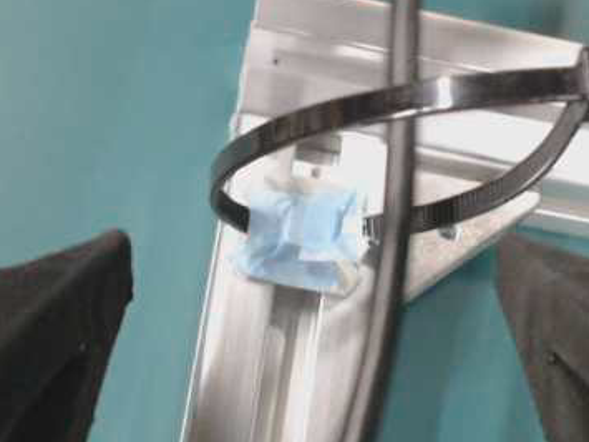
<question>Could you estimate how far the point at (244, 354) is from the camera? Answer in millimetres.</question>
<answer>180 mm.</answer>
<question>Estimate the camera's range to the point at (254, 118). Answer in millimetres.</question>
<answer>193 mm.</answer>
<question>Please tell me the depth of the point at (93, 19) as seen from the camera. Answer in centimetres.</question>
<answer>23 cm.</answer>
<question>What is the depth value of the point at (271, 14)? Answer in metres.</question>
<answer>0.20 m.</answer>
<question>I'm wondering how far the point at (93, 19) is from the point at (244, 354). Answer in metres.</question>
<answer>0.09 m.</answer>
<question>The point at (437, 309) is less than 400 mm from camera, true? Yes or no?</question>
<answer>Yes.</answer>
